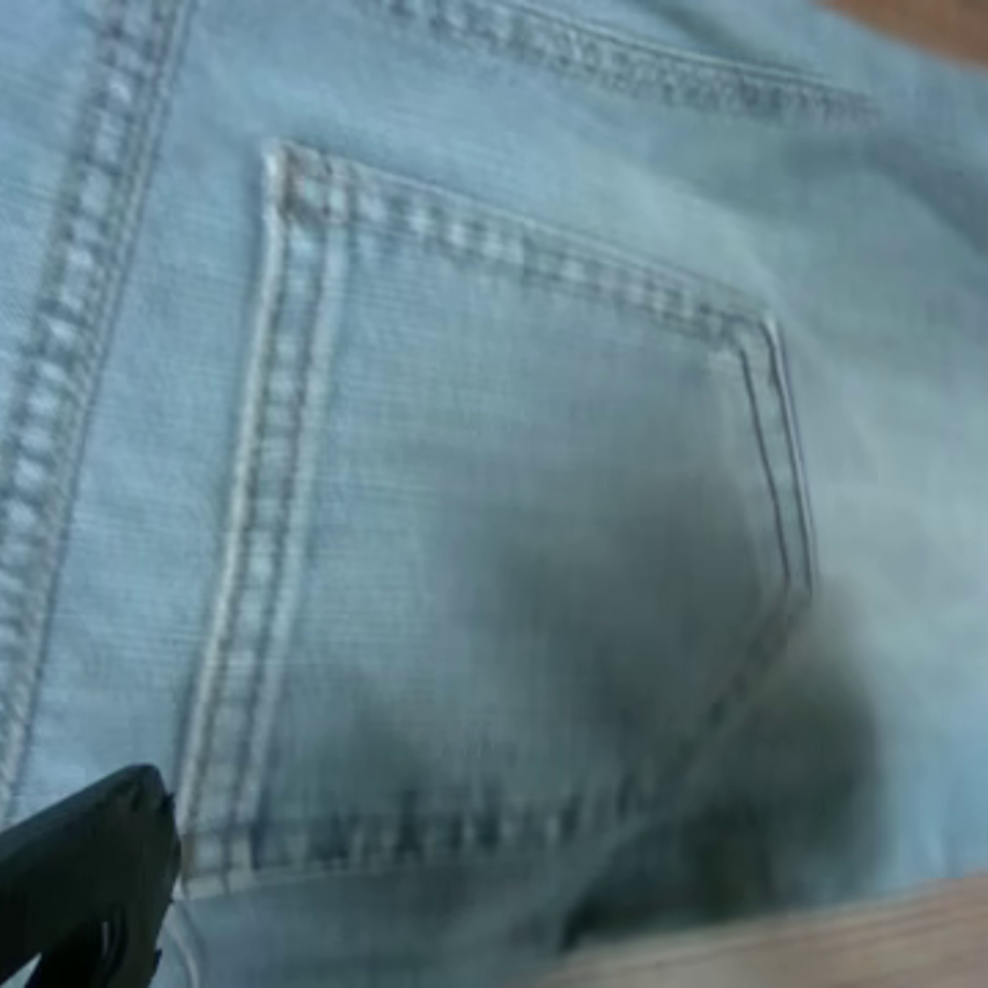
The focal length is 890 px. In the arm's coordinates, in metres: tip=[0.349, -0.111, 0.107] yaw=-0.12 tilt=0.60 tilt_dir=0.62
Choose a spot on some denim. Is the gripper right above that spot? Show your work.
Denim: pixel (596, 437)
Going straight down, the gripper lands at: (396, 636)
Gap right in the picture ~ 0.043 m
Gap up in the picture ~ 0.039 m
Picture right, in the arm's axes = (cos(yaw), sin(yaw)) = (cos(-0.12), sin(-0.12)) = (0.993, -0.120)
Picture up, in the arm's axes = (-sin(yaw), cos(yaw)) = (0.120, 0.993)
Move = gap right * picture right + gap up * picture up = 0.043 * (0.993, -0.120) + 0.039 * (0.120, 0.993) = (0.047, 0.034) m
Goal = tip + move = (0.349, -0.111) + (0.047, 0.034) = (0.396, -0.077) m
Distance to move = sqrt(0.047**2 + 0.034**2) = 0.058 m
Lined up (within 0.02 m)? 0.058 >= 0.02, so no
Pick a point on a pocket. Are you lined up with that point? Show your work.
Pocket: pixel (511, 580)
Going straight down, the gripper lands at: (396, 636)
Gap right in the picture ~ 0.024 m
Gap up in the picture ~ 0.010 m
Picture right, in the arm's axes = (cos(yaw), sin(yaw)) = (cos(-0.12), sin(-0.12)) = (0.993, -0.120)
Picture up, in the arm's axes = (-sin(yaw), cos(yaw)) = (0.120, 0.993)
Move = gap right * picture right + gap up * picture up = 0.024 * (0.993, -0.120) + 0.010 * (0.120, 0.993) = (0.025, 0.007) m
Goal = tip + move = (0.349, -0.111) + (0.025, 0.007) = (0.374, -0.104) m
Distance to move = sqrt(0.025**2 + 0.007**2) = 0.026 m
Lined up (within 0.02 m)? 0.026 >= 0.02, so no
